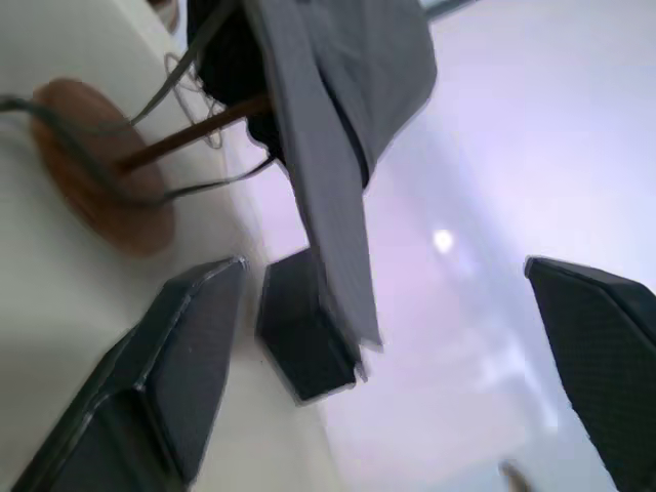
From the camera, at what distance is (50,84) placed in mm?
259

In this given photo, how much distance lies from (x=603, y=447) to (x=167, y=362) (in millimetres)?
80

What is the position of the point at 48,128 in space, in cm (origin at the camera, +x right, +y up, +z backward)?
(-16.3, 7.0, -23.7)

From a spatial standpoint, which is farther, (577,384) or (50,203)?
(50,203)

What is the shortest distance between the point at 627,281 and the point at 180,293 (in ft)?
0.261

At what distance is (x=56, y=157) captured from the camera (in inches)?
9.25

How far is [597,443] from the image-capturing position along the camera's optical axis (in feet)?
0.252

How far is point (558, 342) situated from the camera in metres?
0.090

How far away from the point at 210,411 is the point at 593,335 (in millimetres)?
74

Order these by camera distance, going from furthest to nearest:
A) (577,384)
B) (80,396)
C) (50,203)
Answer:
1. (50,203)
2. (577,384)
3. (80,396)

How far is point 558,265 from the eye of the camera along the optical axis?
0.307 ft

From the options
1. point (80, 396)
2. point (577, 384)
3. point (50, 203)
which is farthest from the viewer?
point (50, 203)

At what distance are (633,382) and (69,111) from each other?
0.312 meters

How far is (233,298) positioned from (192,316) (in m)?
0.027

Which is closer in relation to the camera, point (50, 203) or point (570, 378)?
point (570, 378)

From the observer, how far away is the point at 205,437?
0.246 ft

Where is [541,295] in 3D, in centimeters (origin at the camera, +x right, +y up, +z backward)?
(5.5, -1.3, -10.1)

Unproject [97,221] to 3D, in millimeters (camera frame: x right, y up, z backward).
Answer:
(-138, 15, -247)

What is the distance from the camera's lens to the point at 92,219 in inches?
9.62

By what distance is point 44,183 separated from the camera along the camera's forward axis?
0.726ft

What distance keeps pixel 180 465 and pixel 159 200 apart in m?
0.296

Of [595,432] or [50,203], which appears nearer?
[595,432]

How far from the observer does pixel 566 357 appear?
0.086 m
